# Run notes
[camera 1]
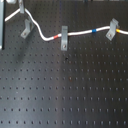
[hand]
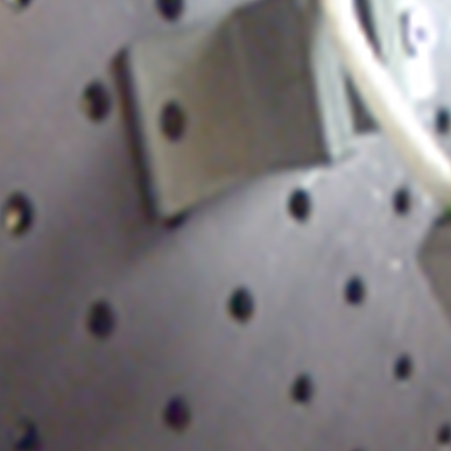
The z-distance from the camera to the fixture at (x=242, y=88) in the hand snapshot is 17.0cm.
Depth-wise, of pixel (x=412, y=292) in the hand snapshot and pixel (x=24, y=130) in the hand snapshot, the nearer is pixel (x=24, y=130) in the hand snapshot.
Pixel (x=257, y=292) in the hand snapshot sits 17.8cm from the camera.
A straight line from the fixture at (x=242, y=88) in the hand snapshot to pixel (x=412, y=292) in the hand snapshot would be 7.0cm long.
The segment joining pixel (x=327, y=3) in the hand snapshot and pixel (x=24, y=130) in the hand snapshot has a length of 6.4cm.
